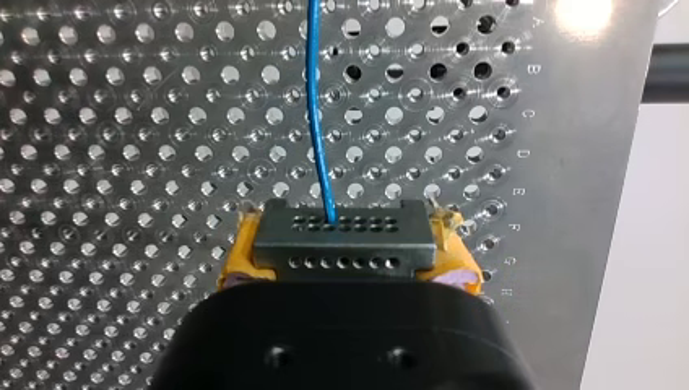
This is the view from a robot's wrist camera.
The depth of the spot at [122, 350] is 32.2 cm.
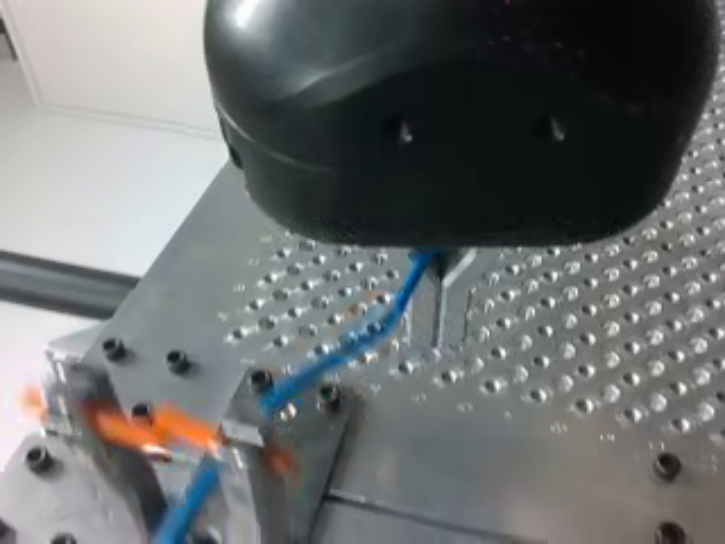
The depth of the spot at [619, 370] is 31.1 cm.
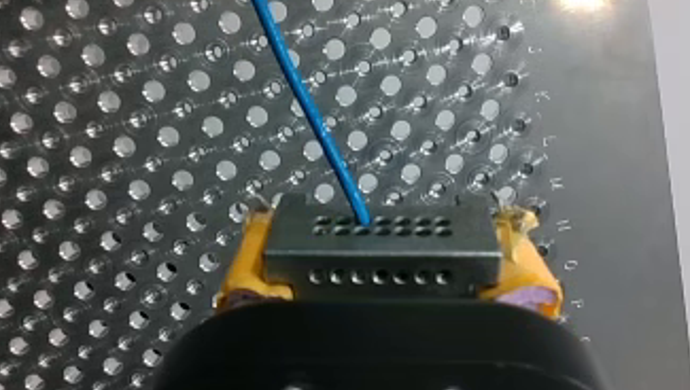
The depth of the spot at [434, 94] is 27.7 cm.
